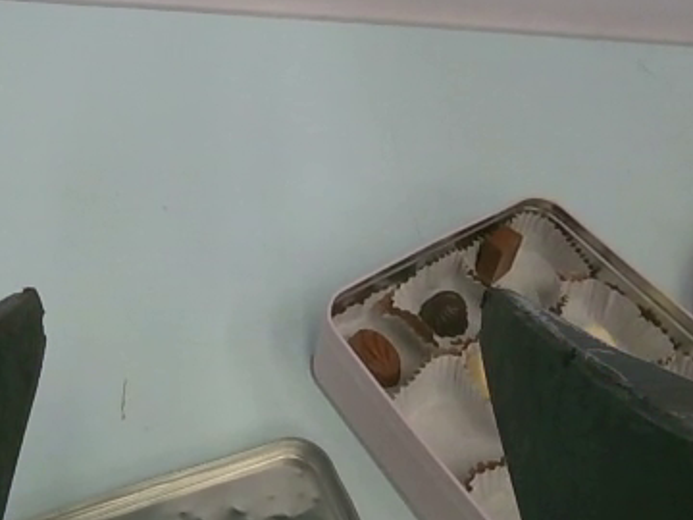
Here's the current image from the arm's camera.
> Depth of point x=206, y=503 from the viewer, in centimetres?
37.6
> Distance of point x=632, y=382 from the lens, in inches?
3.9
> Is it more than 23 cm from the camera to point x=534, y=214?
Yes
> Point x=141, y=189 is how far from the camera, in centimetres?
50.6
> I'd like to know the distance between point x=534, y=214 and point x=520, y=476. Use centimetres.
37.0
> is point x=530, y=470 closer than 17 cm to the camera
Yes
